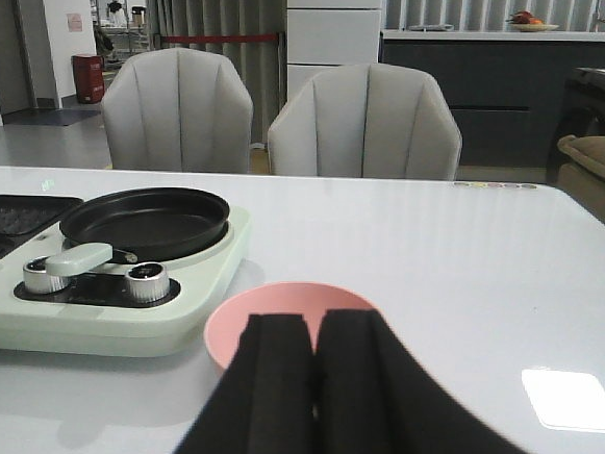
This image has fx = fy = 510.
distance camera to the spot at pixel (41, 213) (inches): 23.3
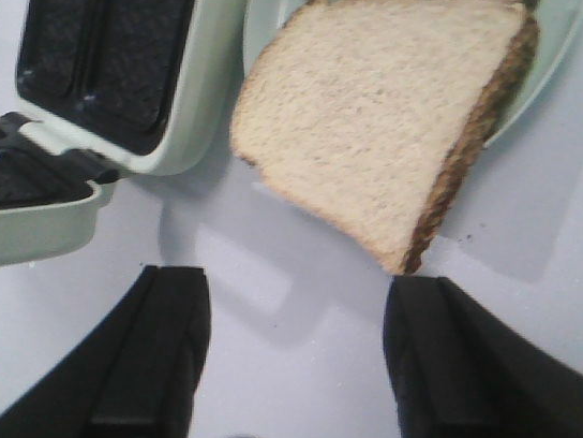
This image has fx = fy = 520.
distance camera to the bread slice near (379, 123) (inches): 9.2
